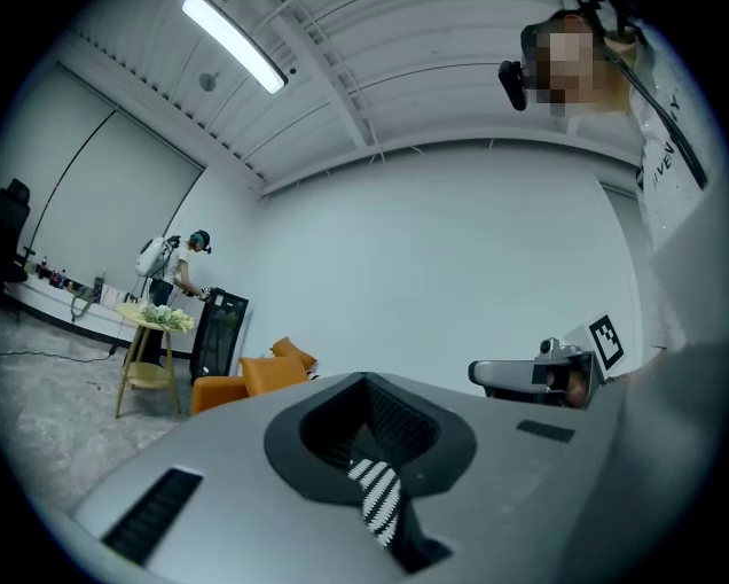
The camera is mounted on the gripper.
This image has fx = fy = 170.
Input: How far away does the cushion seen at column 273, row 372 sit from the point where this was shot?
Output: Roughly 83.0 centimeters
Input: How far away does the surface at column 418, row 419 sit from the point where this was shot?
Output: Roughly 6.2 centimeters
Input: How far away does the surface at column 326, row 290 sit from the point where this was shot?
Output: Roughly 130.9 centimeters
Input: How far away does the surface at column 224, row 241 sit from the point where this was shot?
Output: Roughly 200.3 centimeters
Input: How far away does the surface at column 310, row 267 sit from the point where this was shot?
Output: Roughly 147.5 centimeters
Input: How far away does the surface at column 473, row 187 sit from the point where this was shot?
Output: Roughly 103.2 centimeters
